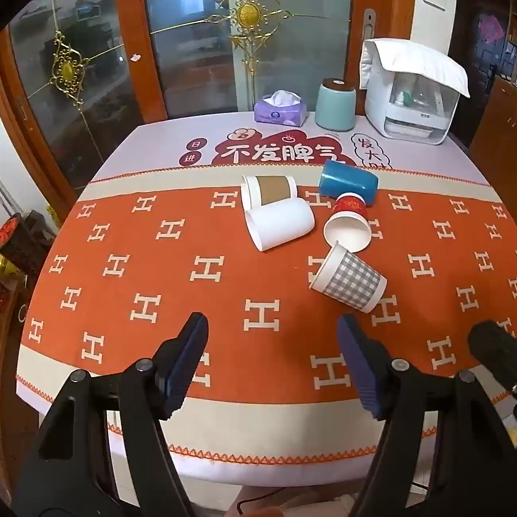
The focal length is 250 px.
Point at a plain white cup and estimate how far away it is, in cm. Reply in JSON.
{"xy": [276, 223], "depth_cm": 35.2}
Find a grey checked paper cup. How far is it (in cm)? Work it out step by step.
Location: (343, 277)
Endpoints: (339, 301), (363, 261)
Size in pixels = sqrt((363 - 339)^2 + (301 - 261)^2) = 47 px
Physical size: about 5.9 cm
Distance from the camera = focal length * physical size / size in pixels = 250 * 5.9 / 47 = 31.4 cm
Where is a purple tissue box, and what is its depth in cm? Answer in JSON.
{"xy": [287, 115], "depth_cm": 60.4}
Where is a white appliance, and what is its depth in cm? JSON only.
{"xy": [413, 85], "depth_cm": 47.7}
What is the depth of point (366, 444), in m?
0.215
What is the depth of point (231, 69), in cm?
61.1
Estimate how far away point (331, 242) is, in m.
0.379
